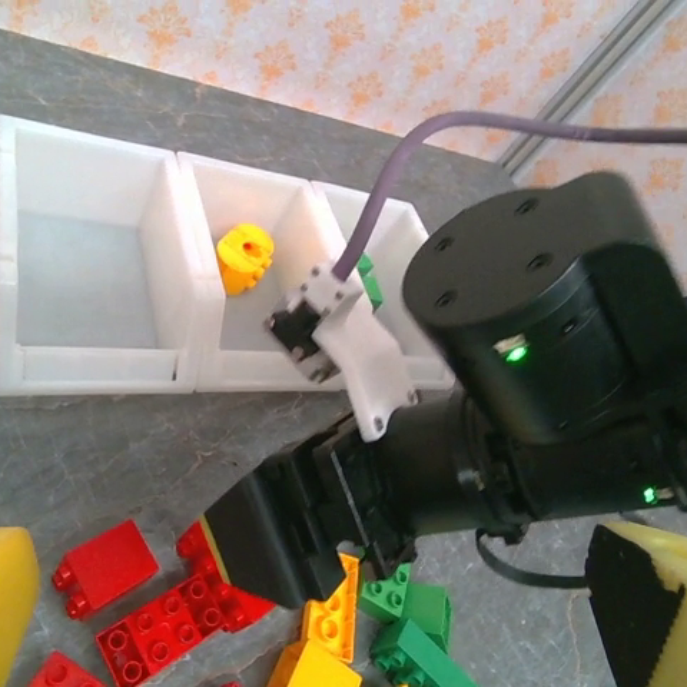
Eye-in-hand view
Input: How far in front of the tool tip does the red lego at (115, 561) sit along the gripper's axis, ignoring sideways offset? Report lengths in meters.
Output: 0.141 m.
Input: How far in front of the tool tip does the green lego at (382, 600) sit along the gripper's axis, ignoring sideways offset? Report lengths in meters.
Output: 0.186 m.
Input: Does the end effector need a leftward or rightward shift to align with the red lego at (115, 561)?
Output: Left.
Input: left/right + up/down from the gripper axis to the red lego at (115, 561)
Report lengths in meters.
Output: Left by 0.099 m / down by 0.154 m.
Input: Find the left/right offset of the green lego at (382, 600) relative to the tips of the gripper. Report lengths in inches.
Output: Right by 1.9 in.
